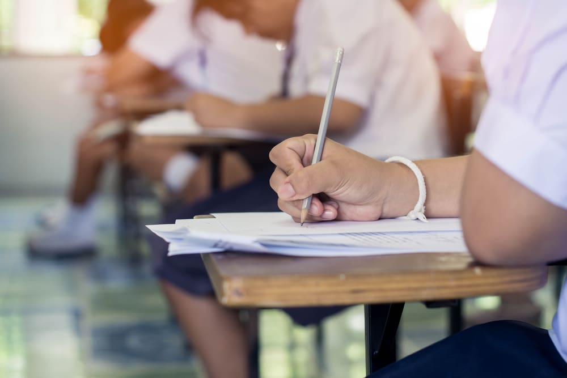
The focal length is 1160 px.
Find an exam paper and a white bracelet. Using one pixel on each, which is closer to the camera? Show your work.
Exam paper: pixel (311, 237), depth ≈ 101.5 cm
White bracelet: pixel (422, 187), depth ≈ 112.3 cm
Depths: 101.5 < 112.3
Answer: exam paper
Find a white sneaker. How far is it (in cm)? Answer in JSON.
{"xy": [66, 235], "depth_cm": 329.0}
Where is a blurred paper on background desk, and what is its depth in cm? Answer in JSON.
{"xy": [193, 128], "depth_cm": 194.4}
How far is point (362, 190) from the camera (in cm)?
109.6
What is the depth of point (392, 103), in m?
1.802
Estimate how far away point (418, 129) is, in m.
1.795
